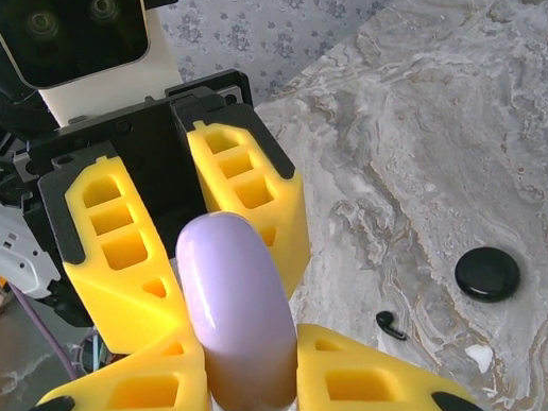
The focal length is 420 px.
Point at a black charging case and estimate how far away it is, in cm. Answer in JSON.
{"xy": [486, 274], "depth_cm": 34.5}
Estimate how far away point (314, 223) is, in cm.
50.5
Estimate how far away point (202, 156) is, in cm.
13.4
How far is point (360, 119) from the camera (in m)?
0.568
